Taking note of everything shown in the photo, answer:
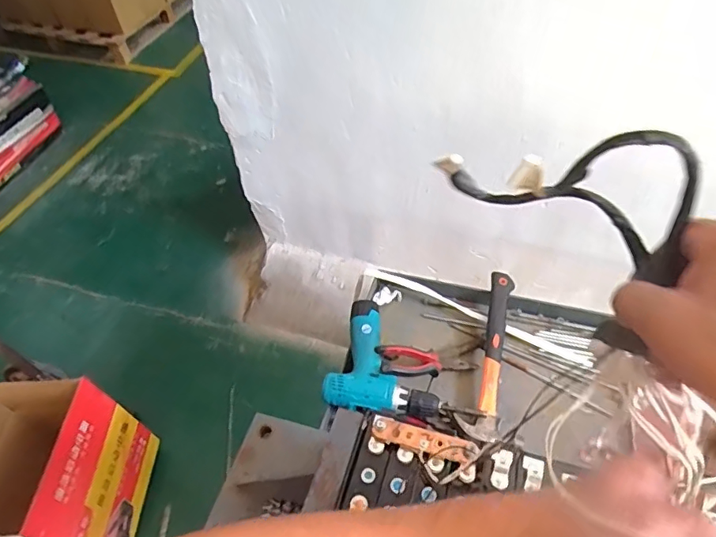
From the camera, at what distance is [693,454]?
1.129 feet

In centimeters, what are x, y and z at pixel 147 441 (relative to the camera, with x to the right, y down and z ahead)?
(-57.7, 47.5, 140.6)

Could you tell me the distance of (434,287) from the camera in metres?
1.01

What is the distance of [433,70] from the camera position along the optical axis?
1188mm

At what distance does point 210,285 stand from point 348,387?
130.4cm

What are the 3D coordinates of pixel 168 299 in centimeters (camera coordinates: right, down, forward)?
(-74.4, 12.3, 201.6)

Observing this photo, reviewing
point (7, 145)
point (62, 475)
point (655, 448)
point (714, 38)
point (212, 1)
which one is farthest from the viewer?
point (7, 145)

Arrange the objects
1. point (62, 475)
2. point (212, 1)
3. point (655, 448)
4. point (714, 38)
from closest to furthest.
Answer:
point (655, 448) < point (62, 475) < point (212, 1) < point (714, 38)

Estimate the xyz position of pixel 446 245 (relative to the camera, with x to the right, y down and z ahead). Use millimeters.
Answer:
(262, -67, 1525)

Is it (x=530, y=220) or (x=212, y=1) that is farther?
(x=530, y=220)

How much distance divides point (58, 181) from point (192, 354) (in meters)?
1.22

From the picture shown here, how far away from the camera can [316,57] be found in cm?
125.8

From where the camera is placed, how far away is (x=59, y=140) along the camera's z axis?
96.59 inches

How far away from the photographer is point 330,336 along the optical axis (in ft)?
5.97

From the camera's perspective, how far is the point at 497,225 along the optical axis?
1.45 m

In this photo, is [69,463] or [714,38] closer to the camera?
[69,463]

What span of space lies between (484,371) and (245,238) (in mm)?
1348

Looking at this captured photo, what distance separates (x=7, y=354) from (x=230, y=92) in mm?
921

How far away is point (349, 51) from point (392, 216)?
1.668 feet

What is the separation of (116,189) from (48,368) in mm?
1005

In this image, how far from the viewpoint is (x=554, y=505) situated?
30.7 centimetres

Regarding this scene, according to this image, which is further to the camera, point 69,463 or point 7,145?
point 7,145

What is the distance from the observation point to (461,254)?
4.981 feet
